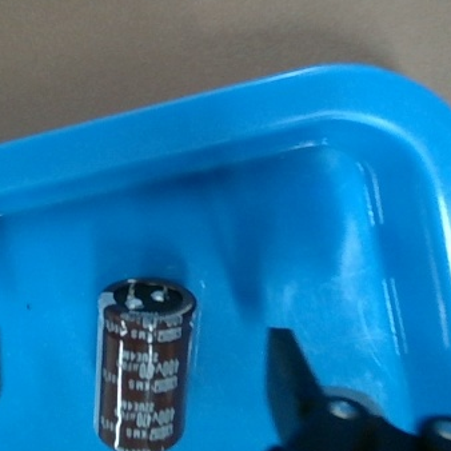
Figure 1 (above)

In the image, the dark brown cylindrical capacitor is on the left.
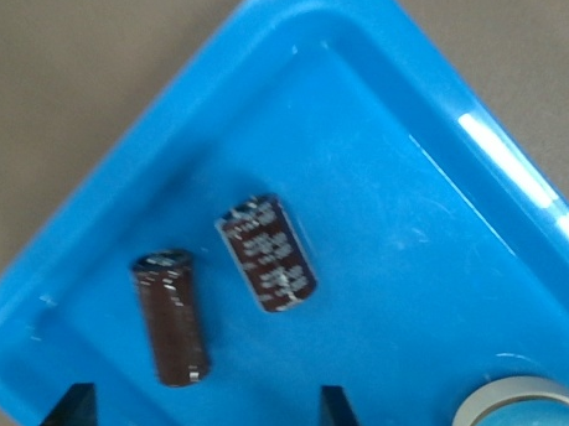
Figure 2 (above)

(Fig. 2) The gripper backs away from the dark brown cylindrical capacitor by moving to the right.
